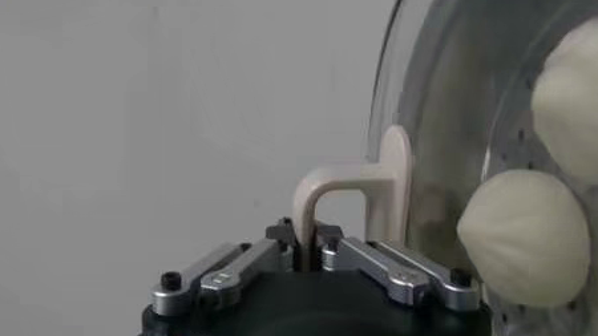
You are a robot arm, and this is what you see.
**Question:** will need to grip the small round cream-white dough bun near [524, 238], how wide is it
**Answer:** 6.2 cm, roughly.

